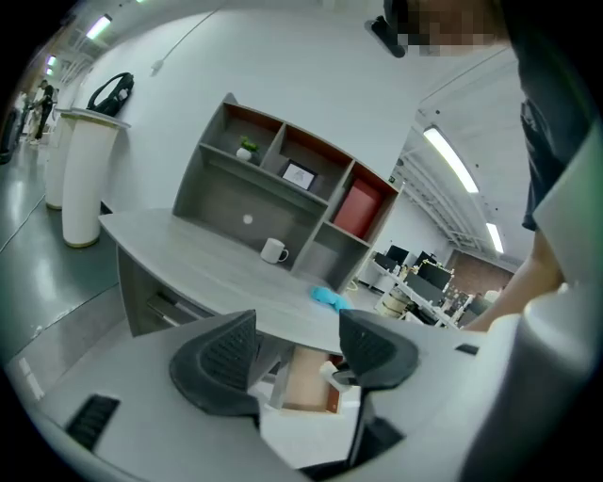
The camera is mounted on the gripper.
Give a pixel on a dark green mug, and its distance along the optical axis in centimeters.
I don't see a dark green mug.
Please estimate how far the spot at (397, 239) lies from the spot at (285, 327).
416.6 cm
